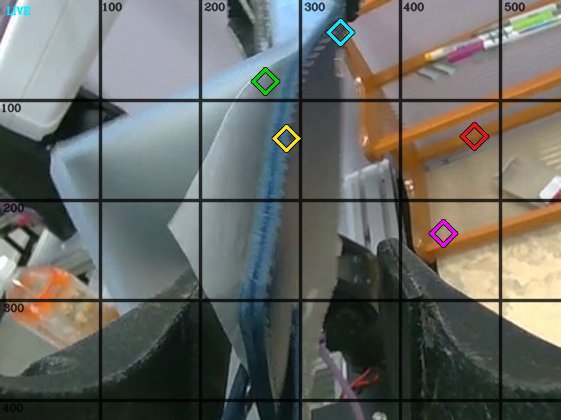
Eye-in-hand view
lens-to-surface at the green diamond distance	11.4 cm
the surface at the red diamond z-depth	75.2 cm
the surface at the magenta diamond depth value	69.8 cm
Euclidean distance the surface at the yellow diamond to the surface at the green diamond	1.3 cm
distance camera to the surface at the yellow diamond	11.0 cm
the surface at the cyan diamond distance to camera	12.9 cm
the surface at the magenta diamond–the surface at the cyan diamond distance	60.2 cm
